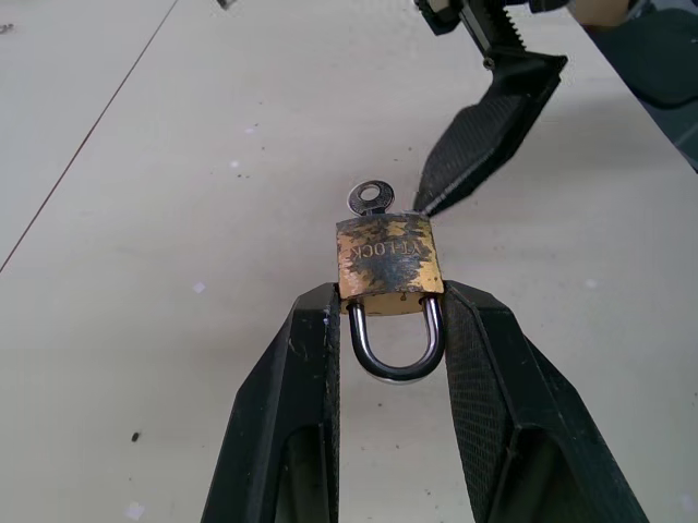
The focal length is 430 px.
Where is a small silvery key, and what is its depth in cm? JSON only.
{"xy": [371, 198], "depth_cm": 11.0}
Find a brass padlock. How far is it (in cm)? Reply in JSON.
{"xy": [388, 270], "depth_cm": 9.5}
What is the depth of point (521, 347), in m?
0.069
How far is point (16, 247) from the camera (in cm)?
21.8
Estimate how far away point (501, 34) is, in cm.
14.8
